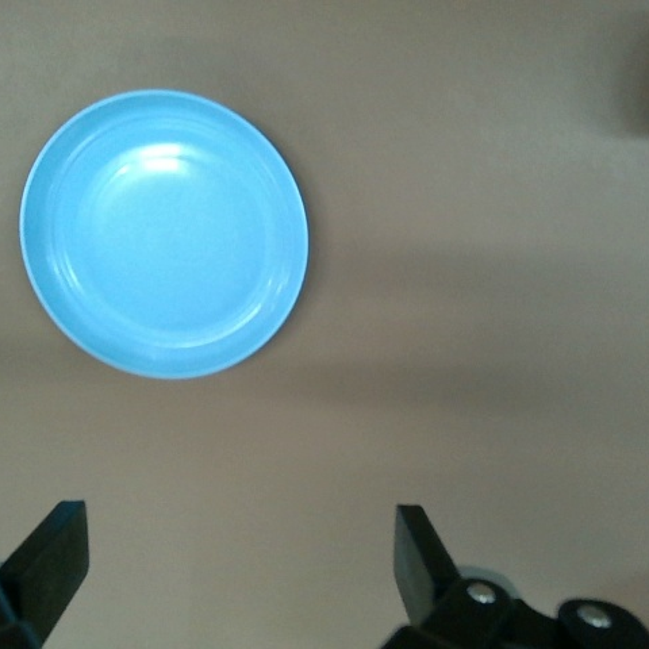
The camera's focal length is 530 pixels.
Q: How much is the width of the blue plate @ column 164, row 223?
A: 7.8 inches
